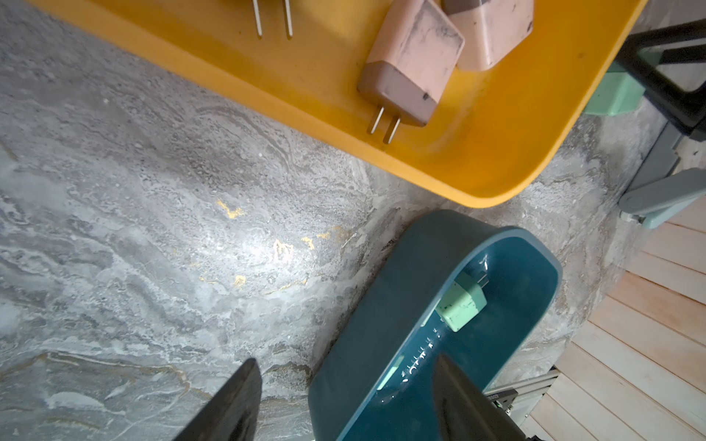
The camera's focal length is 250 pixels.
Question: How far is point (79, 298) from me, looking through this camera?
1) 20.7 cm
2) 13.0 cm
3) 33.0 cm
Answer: 2) 13.0 cm

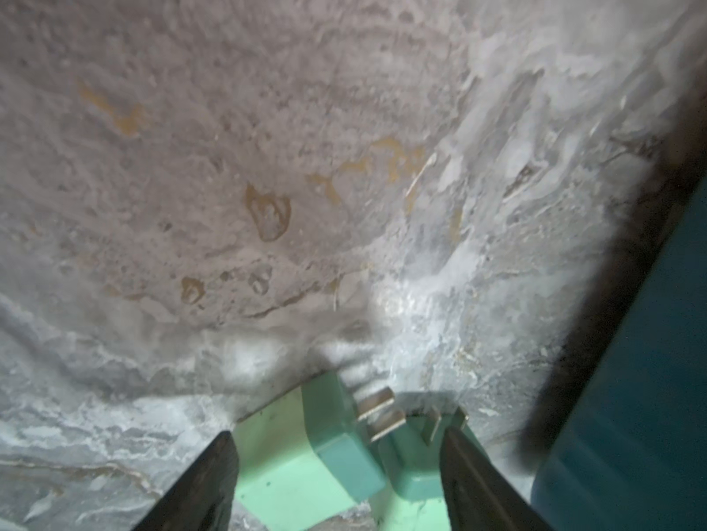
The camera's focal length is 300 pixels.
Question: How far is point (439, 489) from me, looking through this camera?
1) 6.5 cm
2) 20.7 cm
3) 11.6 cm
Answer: 3) 11.6 cm

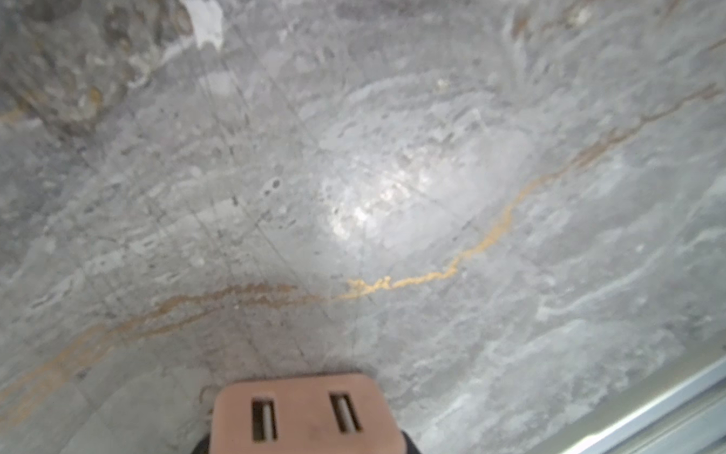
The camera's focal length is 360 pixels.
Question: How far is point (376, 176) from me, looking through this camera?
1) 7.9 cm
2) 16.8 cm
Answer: 1) 7.9 cm

